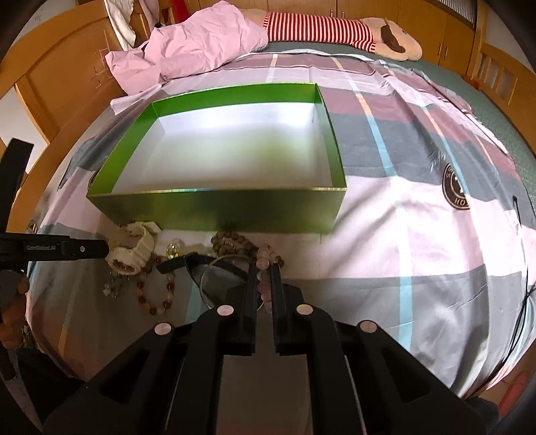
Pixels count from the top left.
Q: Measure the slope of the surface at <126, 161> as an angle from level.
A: About 89°
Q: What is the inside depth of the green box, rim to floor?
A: About 7 cm
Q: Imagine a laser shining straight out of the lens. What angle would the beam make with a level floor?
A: About 59°
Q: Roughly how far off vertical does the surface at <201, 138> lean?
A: About 89°
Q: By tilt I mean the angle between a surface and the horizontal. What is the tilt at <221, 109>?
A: About 87°
